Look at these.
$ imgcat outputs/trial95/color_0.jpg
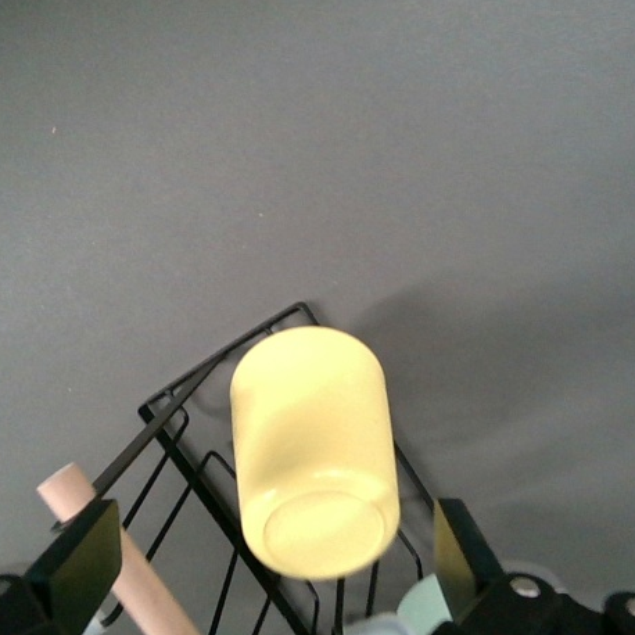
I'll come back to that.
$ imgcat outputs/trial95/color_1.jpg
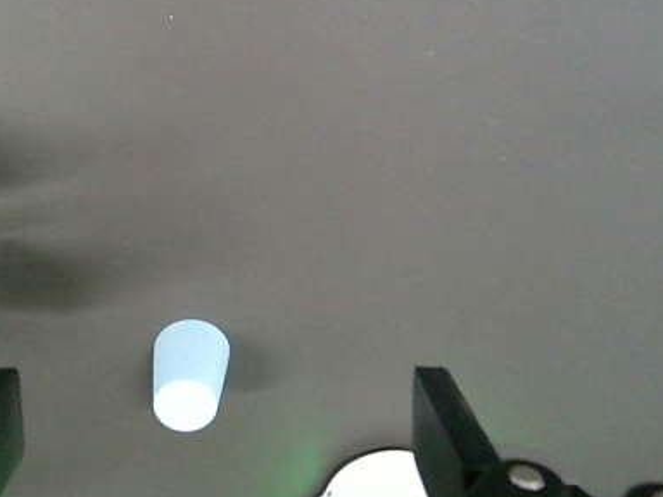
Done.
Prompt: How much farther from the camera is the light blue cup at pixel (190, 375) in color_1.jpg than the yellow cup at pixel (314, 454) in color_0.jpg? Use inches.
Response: 16.0

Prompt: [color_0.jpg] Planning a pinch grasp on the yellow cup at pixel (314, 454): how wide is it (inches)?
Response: 2.4

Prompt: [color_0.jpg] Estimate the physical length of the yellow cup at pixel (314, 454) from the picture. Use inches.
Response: 3.8

